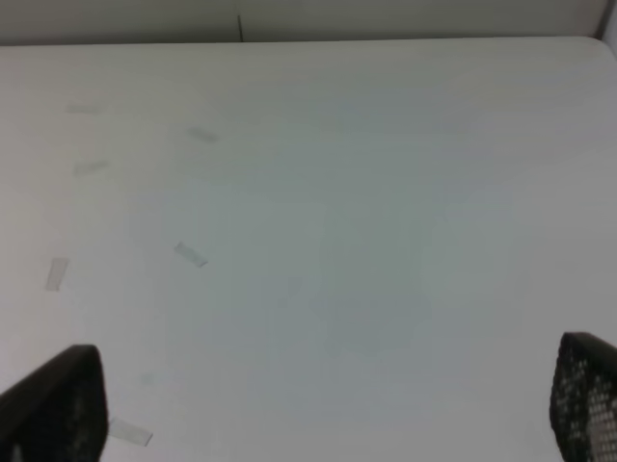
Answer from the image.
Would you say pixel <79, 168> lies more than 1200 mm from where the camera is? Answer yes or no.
no

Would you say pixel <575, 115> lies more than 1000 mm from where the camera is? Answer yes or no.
no

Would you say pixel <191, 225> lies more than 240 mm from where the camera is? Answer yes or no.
yes

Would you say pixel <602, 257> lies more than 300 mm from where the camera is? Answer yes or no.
yes

